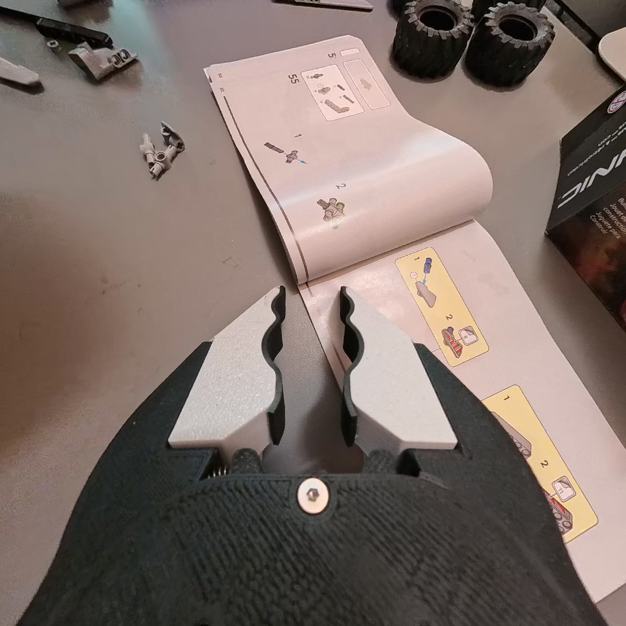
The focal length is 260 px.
The scene depth at the point at (471,59) is 210 millimetres.
The estimated distance from the point at (471,59) to the point at (169,549) is 330 millimetres.
From the lens, the point at (91,97) is about 189 millimetres away.
The distance between the lens and the point at (473,318) is 155 millimetres.
The point at (395,366) appears at a camera distance of 83 millimetres.
From where the picture was taken, the point at (549,83) is about 216 millimetres away.
